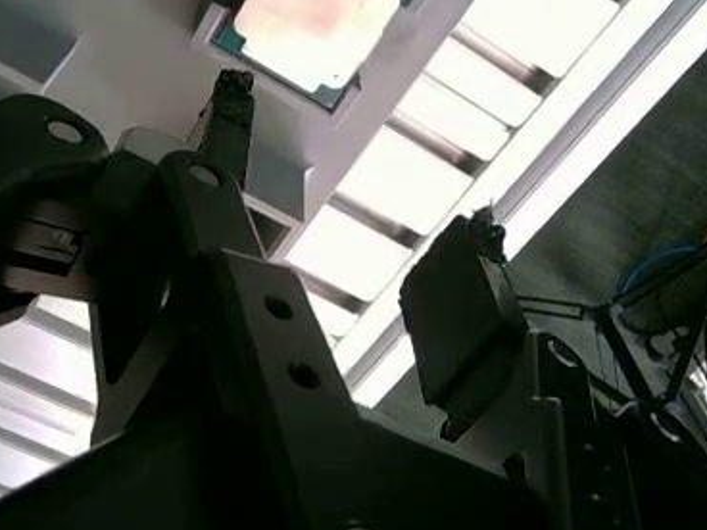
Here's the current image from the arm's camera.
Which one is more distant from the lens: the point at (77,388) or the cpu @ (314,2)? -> the point at (77,388)
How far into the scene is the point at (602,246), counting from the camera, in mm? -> 1370 mm
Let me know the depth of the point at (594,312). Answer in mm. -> 1293 mm
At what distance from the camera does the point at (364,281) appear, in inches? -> 12.9 in
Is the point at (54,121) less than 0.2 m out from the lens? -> yep
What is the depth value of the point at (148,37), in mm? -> 254 mm
